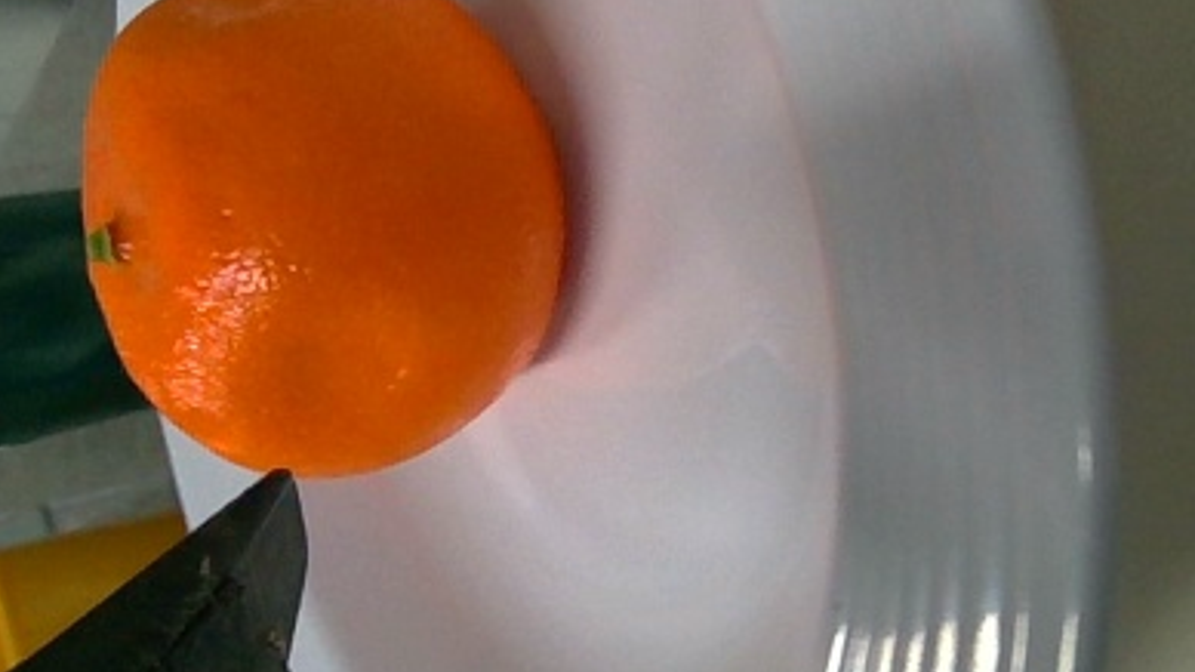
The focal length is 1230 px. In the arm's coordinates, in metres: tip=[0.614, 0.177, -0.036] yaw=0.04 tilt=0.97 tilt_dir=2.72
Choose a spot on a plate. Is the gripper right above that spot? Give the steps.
Plate: at (709, 655)
Going straight down, the gripper lands at: (907, 468)
Gap right in the image ≈ -0.048 m
Gap up in the image ≈ -0.042 m
Image right, in the arm's axes = (cos(yaw), sin(yaw)) = (cos(0.04), sin(0.04)) = (0.999, 0.040)
Image up, in the arm's axes = (-sin(yaw), cos(yaw)) = (-0.040, 0.999)
Move = gap right × image right + gap up × image up = -0.048 × (0.999, 0.040) + (-0.042) × (-0.040, 0.999) = (-0.046, -0.044) m
New position = tip + move = (0.614, 0.177) + (-0.046, -0.044) = (0.568, 0.133) m
Distance to move = √((-0.046)² + (-0.044)²) = 0.064 m
Lined up (within 0.02 m)? 0.064 ≥ 0.02, so no
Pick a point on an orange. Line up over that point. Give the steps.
Orange: at (324, 217)
Going straight down, the gripper lands at: (907, 468)
Gap right in the image ≈ -0.077 m
Gap up in the image ≈ 0.015 m
Image right, in the arm's axes = (cos(yaw), sin(yaw)) = (cos(0.04), sin(0.04)) = (0.999, 0.040)
Image up, in the arm's axes = (-sin(yaw), cos(yaw)) = (-0.040, 0.999)
Move = gap right × image right + gap up × image up = -0.077 × (0.999, 0.040) + 0.015 × (-0.040, 0.999) = (-0.078, 0.012) m
New position = tip + move = (0.614, 0.177) + (-0.078, 0.012) = (0.536, 0.189) m
Distance to move = √((-0.078)² + 0.012²) = 0.079 m
Already lined up (within 0.02 m)? 0.079 ≥ 0.02, so no
